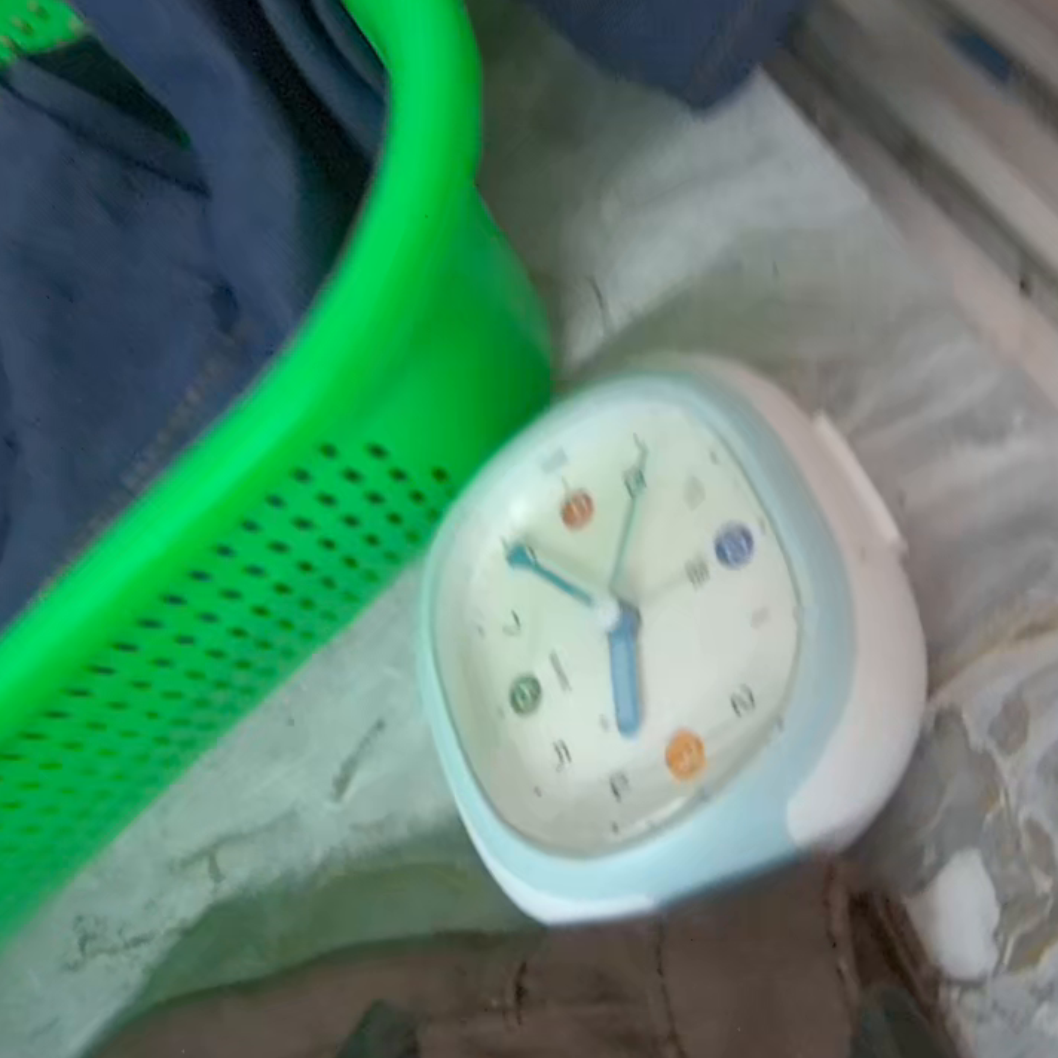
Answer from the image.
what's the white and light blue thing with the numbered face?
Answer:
An analog clock.
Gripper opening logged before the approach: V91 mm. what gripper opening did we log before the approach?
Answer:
The logged gripper opening was V91 mm.
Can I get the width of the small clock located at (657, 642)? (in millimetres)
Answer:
Roughly 98 millimetres
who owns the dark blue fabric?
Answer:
Can't tell from the photo.
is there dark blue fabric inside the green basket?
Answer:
Yes, there's dark blue fabric in the green basket.
